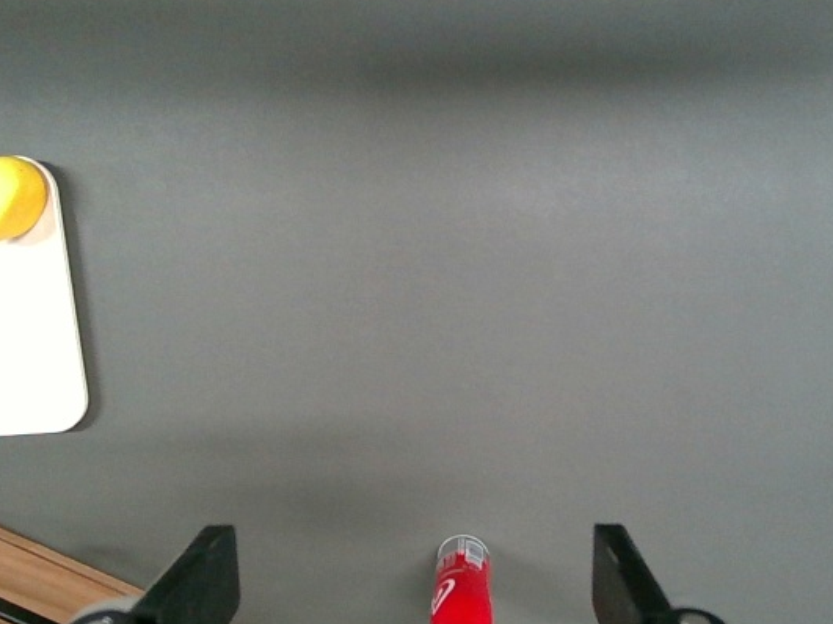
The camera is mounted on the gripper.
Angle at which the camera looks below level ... 85°
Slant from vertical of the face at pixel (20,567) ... 4°
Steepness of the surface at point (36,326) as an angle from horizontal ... 1°
